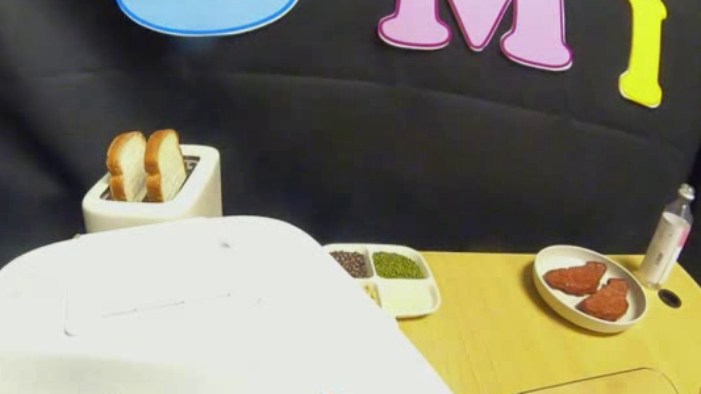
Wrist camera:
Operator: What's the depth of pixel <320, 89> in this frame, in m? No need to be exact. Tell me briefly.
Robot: From where the picture was taken, pixel <320, 89> is about 0.60 m away.
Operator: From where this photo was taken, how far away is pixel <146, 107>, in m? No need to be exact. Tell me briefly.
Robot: The distance between the lens and pixel <146, 107> is 0.55 m.
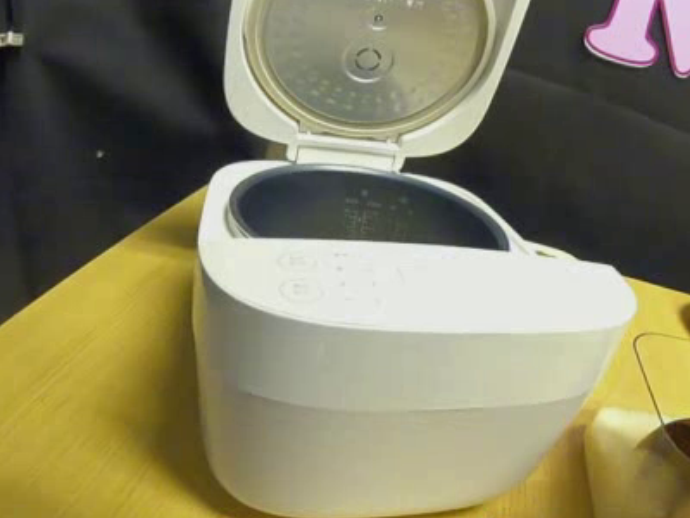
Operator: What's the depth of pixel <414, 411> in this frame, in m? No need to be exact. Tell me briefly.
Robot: From where the picture was taken, pixel <414, 411> is about 0.24 m away.
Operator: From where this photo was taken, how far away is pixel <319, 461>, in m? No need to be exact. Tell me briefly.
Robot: The distance between the lens and pixel <319, 461> is 0.26 m.
